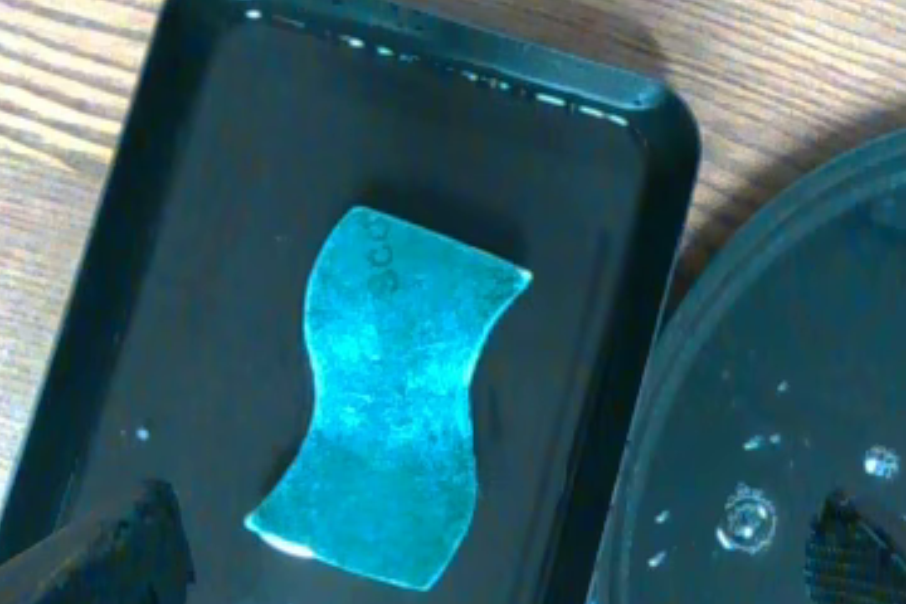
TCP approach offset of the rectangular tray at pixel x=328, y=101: 228 mm
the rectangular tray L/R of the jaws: left
